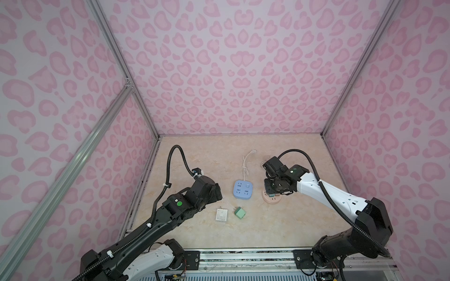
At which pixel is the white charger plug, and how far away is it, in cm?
(221, 213), 85.3 cm
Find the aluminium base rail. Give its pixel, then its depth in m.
(255, 262), 0.759 m
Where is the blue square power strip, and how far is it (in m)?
(243, 189), 0.935 m
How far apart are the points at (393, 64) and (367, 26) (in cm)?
20.4
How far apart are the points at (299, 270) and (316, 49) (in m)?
1.000
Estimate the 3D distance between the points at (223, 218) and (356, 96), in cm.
95.4
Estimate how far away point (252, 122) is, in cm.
119.6
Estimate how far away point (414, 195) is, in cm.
66.6
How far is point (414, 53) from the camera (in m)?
0.658
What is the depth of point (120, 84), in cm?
89.0
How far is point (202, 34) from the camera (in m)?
0.806
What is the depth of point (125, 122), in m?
0.937
